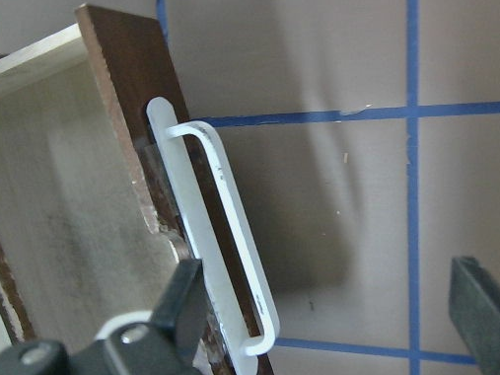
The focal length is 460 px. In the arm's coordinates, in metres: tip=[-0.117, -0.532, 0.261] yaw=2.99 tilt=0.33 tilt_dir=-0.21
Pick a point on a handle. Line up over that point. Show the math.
Handle: pixel (256, 345)
Spot straight below the gripper: (412, 150)
Offset right in the picture ≈ -0.082 m
Offset up in the picture ≈ -0.111 m
Picture right, in the arm's axes = (cos(yaw), sin(yaw)) = (cos(2.99), sin(2.99)) = (-0.989, 0.151)
Picture up, in the arm's axes = (-sin(yaw), cos(yaw)) = (-0.151, -0.989)
Move = offset right * picture right + offset up * picture up = -0.082 * (-0.989, 0.151) + (-0.111) * (-0.151, -0.989) = (0.098, 0.097) m
Goal = tip + move = (-0.117, -0.532) + (0.098, 0.097) = (-0.019, -0.435) m
Distance to move = sqrt(0.098^2 + 0.097^2) = 0.138 m
Already lined up (within 0.02 m)? 0.138 >= 0.02, so no
